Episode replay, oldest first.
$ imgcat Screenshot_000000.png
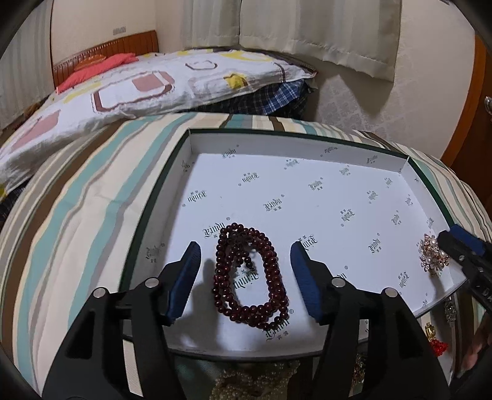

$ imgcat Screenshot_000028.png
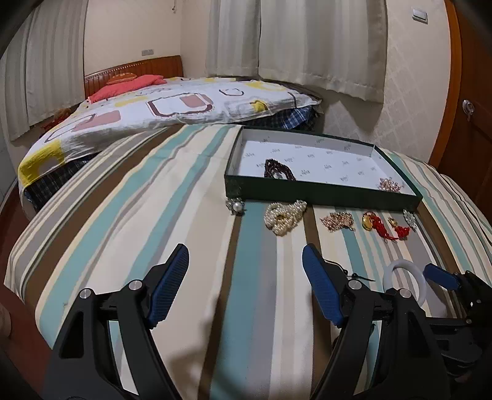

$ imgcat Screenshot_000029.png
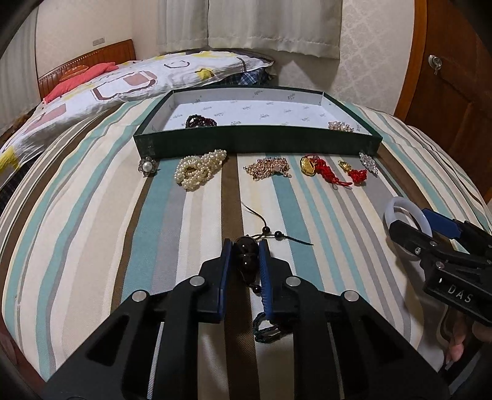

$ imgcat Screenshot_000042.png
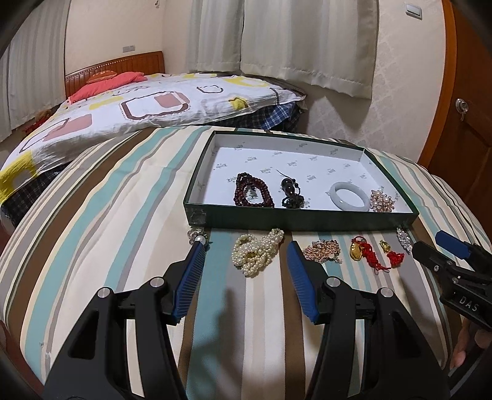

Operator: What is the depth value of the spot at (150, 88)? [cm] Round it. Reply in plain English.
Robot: The spot at (150, 88) lies at roughly 78 centimetres from the camera.
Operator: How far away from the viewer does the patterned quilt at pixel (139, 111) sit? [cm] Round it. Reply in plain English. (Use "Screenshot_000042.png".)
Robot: Seen from the camera, the patterned quilt at pixel (139, 111) lies at a depth of 52 centimetres.
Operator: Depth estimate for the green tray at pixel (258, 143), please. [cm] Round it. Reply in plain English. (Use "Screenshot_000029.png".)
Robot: The distance from the camera to the green tray at pixel (258, 143) is 21 centimetres.
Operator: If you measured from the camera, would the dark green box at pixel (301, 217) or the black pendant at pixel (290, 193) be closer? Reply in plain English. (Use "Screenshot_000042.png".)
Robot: Depth-wise, of the dark green box at pixel (301, 217) and the black pendant at pixel (290, 193), the nearer is the dark green box.
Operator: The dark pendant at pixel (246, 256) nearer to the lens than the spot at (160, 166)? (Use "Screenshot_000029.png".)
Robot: yep
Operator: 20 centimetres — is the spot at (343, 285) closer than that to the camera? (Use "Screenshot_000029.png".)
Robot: yep
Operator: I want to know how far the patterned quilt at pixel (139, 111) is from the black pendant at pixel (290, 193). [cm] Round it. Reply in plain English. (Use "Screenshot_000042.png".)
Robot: Going straight from the patterned quilt at pixel (139, 111) to the black pendant at pixel (290, 193) covers 59 centimetres.
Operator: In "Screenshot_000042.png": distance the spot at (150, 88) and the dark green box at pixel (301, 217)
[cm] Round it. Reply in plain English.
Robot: Going straight from the spot at (150, 88) to the dark green box at pixel (301, 217) covers 101 centimetres.
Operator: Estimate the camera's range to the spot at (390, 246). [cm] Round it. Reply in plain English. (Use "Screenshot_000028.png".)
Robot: The range from the camera to the spot at (390, 246) is 19 centimetres.
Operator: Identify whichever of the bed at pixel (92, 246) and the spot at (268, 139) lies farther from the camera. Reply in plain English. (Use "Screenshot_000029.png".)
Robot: Between the bed at pixel (92, 246) and the spot at (268, 139), the object deeper in the scene is the spot at (268, 139).
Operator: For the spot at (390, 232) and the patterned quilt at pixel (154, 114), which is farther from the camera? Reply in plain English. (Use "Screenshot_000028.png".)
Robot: Between the spot at (390, 232) and the patterned quilt at pixel (154, 114), the more distant from the lens is the patterned quilt at pixel (154, 114).
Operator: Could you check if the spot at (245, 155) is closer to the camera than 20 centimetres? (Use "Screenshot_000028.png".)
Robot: nope
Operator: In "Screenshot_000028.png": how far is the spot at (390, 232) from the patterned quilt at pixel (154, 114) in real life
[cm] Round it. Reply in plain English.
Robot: The straight-line distance between the patterned quilt at pixel (154, 114) and the spot at (390, 232) is 72 centimetres.
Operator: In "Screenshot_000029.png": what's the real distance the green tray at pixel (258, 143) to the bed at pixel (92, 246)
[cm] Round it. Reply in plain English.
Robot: The real-world distance between the green tray at pixel (258, 143) and the bed at pixel (92, 246) is approximately 20 centimetres.
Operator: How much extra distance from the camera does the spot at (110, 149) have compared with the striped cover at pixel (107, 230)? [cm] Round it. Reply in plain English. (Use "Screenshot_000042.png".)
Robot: Taking the striped cover at pixel (107, 230) as the reference, the spot at (110, 149) is farther away by 18 centimetres.
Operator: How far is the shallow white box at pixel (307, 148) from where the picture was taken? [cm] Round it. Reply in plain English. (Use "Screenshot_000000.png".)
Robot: Seen from the camera, the shallow white box at pixel (307, 148) lies at a depth of 22 centimetres.
